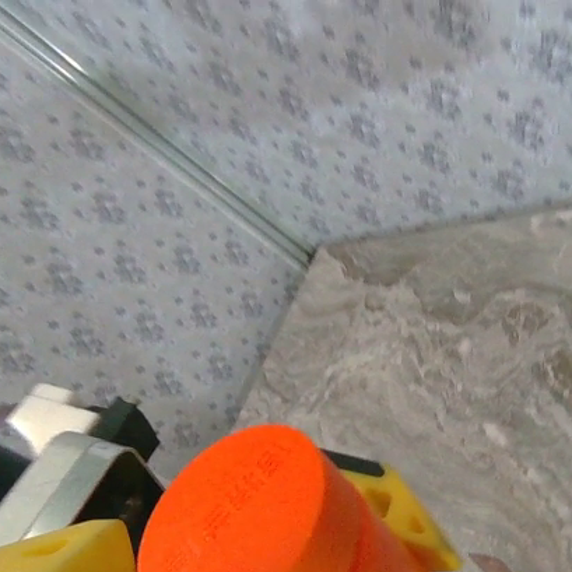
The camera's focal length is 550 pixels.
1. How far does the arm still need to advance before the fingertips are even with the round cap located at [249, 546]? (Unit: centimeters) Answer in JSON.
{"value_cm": 1.3}
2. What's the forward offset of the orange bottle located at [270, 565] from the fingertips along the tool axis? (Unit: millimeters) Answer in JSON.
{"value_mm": 7}
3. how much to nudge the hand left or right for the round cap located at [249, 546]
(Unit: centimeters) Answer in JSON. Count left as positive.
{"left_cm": 2.3}
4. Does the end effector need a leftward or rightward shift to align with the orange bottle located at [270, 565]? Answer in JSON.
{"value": "left"}
